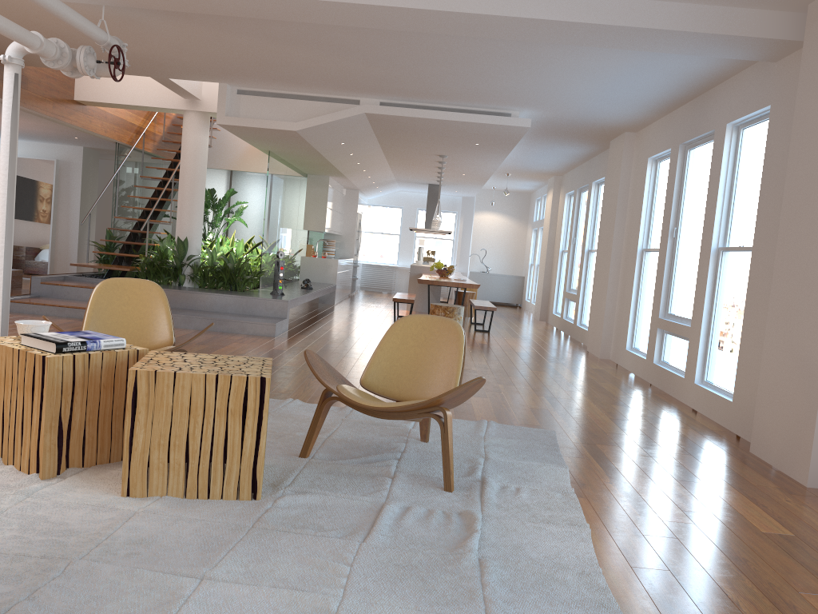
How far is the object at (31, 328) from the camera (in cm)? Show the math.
Edges: (16, 327), (51, 324)
Actual size ≈ 16.2 cm
Apparent size = √((51 - 16)² + (327 - 324)²) = 35 px
Focal length ≈ 710 px
Depth = focal length · actual size / apparent size = 710 · 16.2 / 35 = 328.6 cm
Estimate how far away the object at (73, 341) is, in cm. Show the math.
Edges: (21, 343), (126, 340)
Actual size ≈ 46.9 cm
Apparent size = √((126 - 21)² + (343 - 340)²) = 105 px
Depth = focal length · actual size / apparent size = 710 · 46.9 / 105 = 317.1 cm
